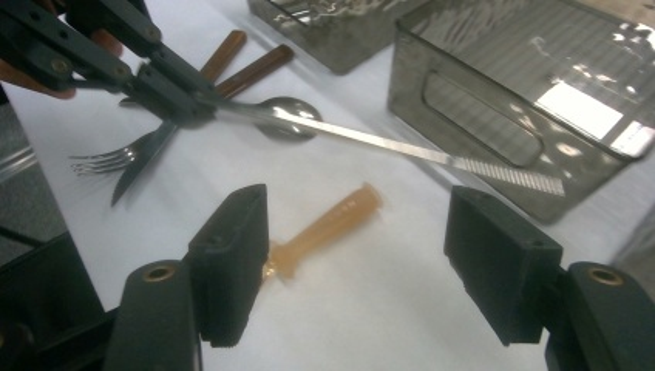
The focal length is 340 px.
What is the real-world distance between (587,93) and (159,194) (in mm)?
350

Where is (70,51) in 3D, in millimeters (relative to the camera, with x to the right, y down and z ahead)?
(-111, -58, 144)

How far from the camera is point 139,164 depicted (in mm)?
252

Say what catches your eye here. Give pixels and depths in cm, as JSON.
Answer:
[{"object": "bin wall", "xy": [493, 132], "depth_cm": 20.4}, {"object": "orange plastic spoon", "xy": [328, 224], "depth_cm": 21.9}, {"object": "metal spoon", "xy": [289, 112], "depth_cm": 26.9}, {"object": "knife", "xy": [142, 158], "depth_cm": 25.5}, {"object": "fork", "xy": [104, 161], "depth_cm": 25.7}]

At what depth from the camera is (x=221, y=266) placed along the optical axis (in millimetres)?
67

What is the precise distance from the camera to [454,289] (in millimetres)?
201

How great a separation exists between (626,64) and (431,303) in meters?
0.28

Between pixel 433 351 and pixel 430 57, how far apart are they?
0.563 ft

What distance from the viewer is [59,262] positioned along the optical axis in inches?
13.03

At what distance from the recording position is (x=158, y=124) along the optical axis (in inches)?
10.99

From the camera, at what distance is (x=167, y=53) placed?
0.582ft

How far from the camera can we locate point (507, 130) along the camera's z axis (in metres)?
0.20

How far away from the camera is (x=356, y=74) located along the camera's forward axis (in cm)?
30.1

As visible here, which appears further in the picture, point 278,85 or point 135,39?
point 278,85

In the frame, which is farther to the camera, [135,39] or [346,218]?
[346,218]

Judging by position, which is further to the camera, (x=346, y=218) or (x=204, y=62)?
(x=204, y=62)

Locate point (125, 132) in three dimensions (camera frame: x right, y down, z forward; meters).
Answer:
(-0.166, -0.044, 0.276)

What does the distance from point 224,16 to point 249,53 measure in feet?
0.23
